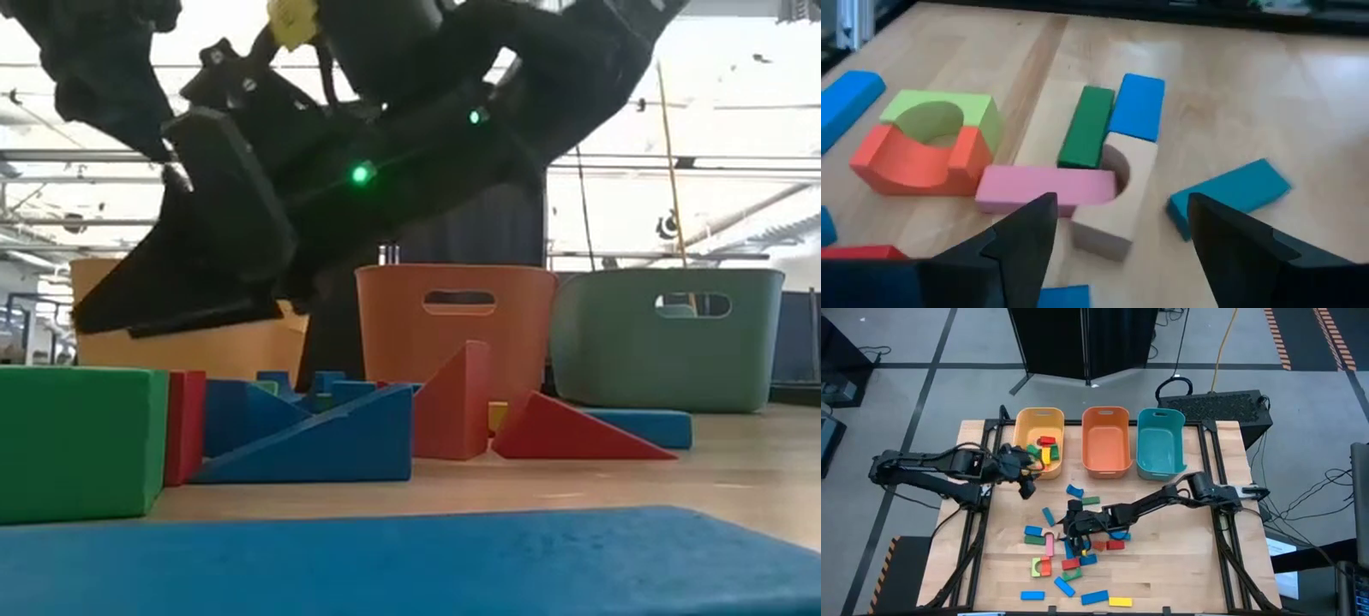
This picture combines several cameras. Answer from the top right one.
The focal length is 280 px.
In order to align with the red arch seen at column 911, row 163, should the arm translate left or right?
left
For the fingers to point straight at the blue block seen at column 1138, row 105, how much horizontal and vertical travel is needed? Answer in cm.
right 1.5 and up 2.2
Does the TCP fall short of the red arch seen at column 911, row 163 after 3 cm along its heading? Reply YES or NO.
YES.
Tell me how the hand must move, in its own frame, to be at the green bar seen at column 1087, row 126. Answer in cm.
left 1.7, up 0.8 and forward 8.0
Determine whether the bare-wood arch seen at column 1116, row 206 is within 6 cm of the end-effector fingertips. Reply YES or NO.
YES.
